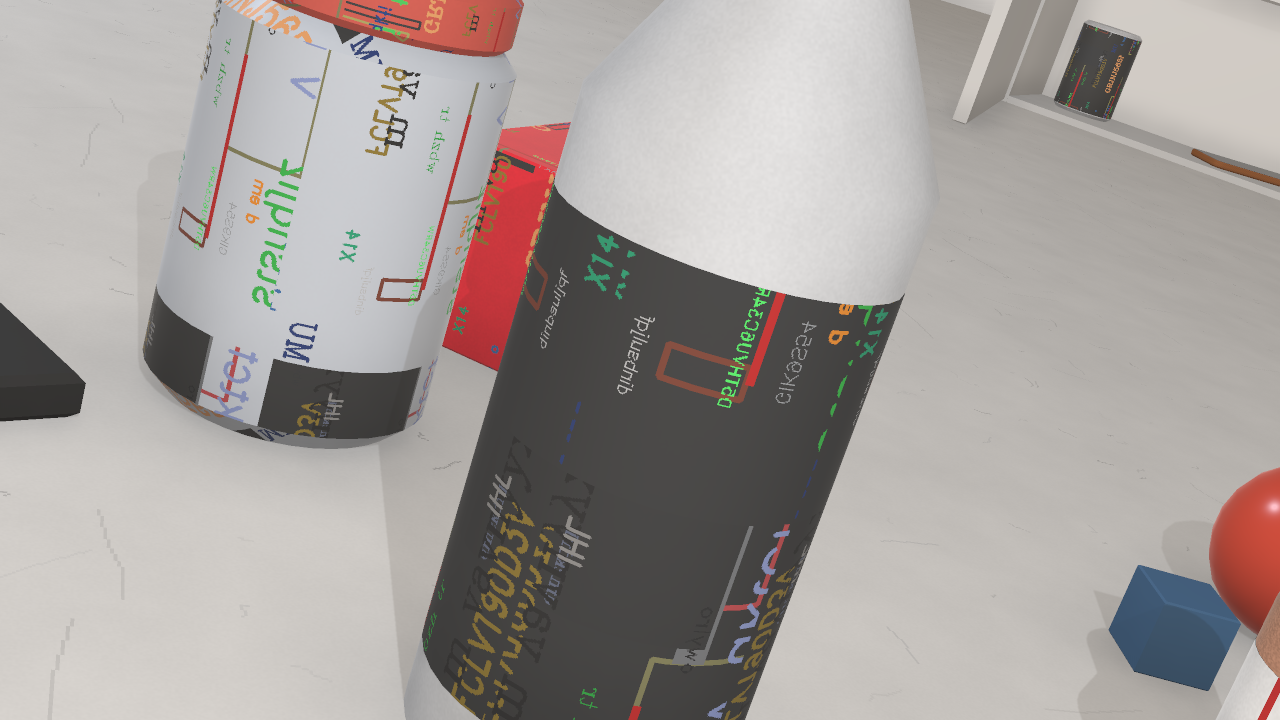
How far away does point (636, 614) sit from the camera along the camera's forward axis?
10.52 inches

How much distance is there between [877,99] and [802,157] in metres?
0.018

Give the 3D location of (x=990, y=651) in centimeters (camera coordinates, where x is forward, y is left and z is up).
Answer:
(40.9, -9.3, -7.7)

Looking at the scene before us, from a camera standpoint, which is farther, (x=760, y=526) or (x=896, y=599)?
(x=896, y=599)

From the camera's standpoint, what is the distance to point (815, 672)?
36.9cm

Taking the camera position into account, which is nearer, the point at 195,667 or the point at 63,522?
the point at 195,667

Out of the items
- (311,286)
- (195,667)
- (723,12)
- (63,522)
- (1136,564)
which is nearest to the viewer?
(723,12)

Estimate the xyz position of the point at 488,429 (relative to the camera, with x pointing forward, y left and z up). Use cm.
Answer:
(28.2, 2.8, -1.3)

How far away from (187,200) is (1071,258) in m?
0.728

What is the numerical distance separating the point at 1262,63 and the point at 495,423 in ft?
6.104

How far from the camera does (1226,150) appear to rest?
1951 mm

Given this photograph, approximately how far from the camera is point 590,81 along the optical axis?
0.265m

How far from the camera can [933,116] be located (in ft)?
4.936

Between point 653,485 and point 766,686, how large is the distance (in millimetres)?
113

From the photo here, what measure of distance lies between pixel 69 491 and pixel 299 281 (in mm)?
73

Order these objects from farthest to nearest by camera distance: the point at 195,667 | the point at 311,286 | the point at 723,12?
the point at 311,286 > the point at 195,667 > the point at 723,12

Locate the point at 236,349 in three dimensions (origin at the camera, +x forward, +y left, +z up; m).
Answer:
(0.382, 0.100, 0.003)

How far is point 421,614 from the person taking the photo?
1.112 feet

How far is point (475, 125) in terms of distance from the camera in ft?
1.252

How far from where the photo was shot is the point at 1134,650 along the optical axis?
42.6cm

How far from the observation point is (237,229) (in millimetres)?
375

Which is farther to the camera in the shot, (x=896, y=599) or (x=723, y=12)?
(x=896, y=599)

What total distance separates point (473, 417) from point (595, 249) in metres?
0.203
